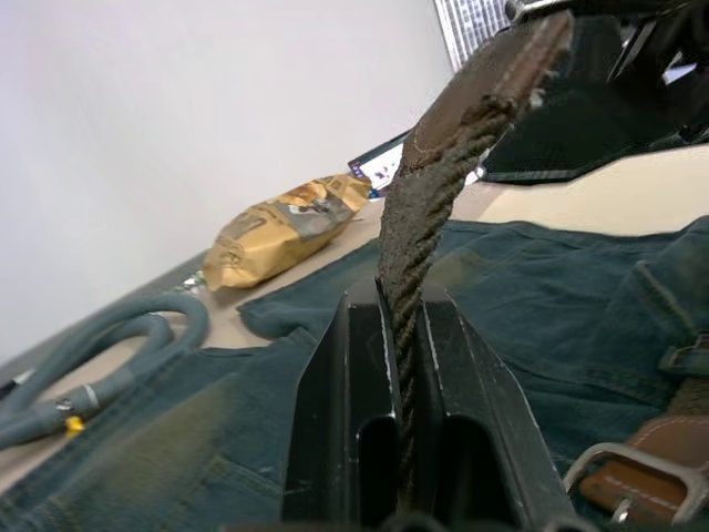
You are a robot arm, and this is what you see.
I'd like the distance from the camera to the surface at x=295, y=254. (in m)
Answer:
Its depth is about 0.534 m.
Estimate the camera's range to the surface at x=201, y=315. (in m)
Answer:
0.482 m.
Roughly how much farther back than the surface at x=672, y=486 is the surface at x=544, y=299 in m?
Answer:
The gap is 0.157 m.
If I'm looking through this camera, how far away is the surface at x=527, y=105 in m?
Answer:
The camera is 0.068 m from the surface at x=527, y=105.
i need the depth for the surface at x=149, y=374
(in m)
Answer:
I'd say 0.383 m.
Based on this photo, what's the distance between the surface at x=534, y=254 and the surface at x=672, y=486 in m?
Answer:
Roughly 0.246 m in a straight line.
What's the as-the-crow-flies distance from the surface at x=201, y=315 to the surface at x=295, y=254 in m?
Answer:
That's roughly 0.130 m.
Tell me the distance from the viewpoint to the surface at x=534, y=254. (in m)
Answer:
It's about 0.383 m away.
